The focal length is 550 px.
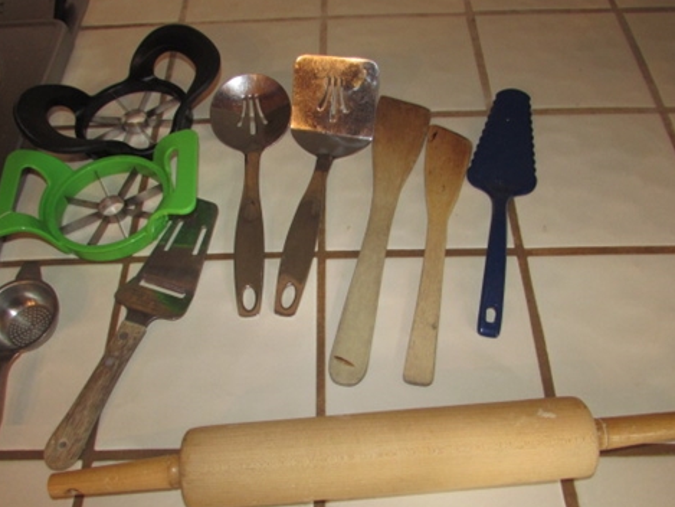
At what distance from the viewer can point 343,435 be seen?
34cm

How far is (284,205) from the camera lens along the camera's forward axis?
1.71 ft

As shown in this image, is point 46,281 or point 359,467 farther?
point 46,281

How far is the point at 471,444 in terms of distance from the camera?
0.34m

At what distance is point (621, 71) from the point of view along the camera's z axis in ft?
2.02

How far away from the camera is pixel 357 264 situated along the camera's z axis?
1.54 feet

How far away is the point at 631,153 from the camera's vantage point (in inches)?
21.7

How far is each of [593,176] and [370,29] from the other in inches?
12.1

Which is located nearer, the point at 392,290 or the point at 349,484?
the point at 349,484

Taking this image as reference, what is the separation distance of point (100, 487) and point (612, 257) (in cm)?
44

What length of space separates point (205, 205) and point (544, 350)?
12.5 inches

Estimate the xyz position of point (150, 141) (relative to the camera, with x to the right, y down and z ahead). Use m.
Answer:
(-0.19, -0.11, 0.56)

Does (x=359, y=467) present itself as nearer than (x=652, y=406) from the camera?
Yes

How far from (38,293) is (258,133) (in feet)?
0.82

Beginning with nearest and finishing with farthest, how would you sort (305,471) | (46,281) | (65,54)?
(305,471) < (46,281) < (65,54)

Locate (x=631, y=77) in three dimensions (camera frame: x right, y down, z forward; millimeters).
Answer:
(317, -190, 609)

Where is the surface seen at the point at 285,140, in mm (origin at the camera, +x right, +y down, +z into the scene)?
(-53, -114, 565)

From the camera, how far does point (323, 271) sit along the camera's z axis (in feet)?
1.58

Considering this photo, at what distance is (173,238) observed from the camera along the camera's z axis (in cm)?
49

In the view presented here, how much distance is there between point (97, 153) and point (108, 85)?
0.51 ft

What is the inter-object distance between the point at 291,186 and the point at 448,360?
223 mm

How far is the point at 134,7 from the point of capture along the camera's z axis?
69 centimetres

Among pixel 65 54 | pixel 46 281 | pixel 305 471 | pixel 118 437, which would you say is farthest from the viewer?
pixel 65 54
